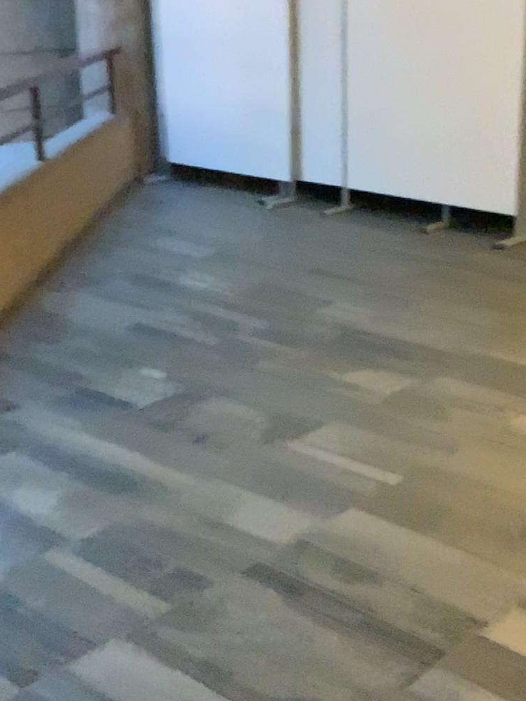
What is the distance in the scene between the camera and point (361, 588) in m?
2.72

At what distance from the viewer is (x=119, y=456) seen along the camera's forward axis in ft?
11.5

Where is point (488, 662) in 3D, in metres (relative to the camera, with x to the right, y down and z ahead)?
(0.48, 0.67, 2.43)

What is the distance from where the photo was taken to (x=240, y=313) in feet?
15.6

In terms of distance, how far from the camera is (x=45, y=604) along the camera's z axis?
2.71 m

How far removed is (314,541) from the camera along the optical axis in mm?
2947

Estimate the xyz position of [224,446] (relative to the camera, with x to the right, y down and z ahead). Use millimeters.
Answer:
(-118, 296, 3540)

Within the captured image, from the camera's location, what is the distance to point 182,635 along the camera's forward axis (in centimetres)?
257

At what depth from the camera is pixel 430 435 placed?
3557 millimetres

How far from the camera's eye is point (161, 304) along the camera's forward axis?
4.91 m

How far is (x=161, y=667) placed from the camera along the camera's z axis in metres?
2.46
